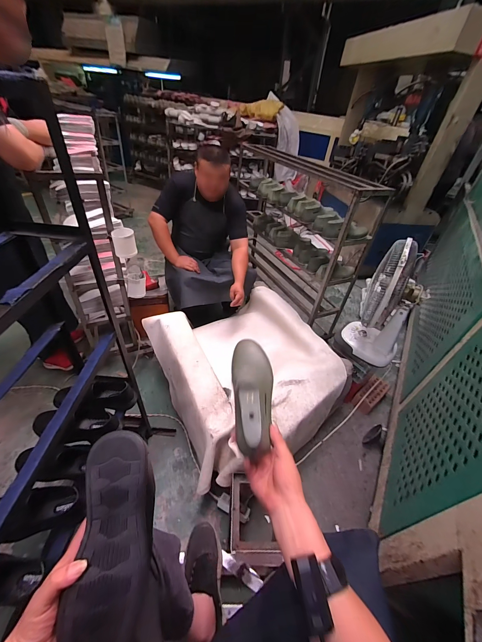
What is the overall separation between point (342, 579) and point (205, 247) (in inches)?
62.82

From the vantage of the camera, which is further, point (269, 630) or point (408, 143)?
point (408, 143)

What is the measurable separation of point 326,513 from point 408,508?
471 mm

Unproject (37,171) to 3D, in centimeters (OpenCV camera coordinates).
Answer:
(-71.3, -52.3, 91.6)

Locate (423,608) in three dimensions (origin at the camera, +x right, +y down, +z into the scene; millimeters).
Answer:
(517, 818, 743)

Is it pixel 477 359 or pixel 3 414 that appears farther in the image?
pixel 3 414

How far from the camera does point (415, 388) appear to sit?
1.225 meters

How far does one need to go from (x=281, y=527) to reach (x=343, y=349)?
117.1 cm

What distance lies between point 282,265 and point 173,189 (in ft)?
3.993

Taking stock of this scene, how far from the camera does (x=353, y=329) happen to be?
1.429 meters

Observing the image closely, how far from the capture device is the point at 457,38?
5.308ft

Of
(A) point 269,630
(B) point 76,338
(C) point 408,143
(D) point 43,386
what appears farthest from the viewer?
(C) point 408,143

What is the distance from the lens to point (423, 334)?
58.37 inches

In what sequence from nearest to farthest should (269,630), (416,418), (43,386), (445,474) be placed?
(269,630) < (445,474) < (416,418) < (43,386)

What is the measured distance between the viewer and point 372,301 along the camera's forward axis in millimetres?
1187

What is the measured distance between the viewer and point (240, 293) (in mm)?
1459

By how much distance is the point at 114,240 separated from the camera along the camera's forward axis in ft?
3.539

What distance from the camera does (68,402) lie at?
638 mm

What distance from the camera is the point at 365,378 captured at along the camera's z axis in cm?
143.6

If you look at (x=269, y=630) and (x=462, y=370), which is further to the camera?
(x=462, y=370)

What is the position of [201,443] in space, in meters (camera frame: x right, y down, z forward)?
(-0.161, 0.496, 1.060)

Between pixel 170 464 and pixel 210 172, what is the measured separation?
1.446m

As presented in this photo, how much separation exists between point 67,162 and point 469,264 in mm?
1683
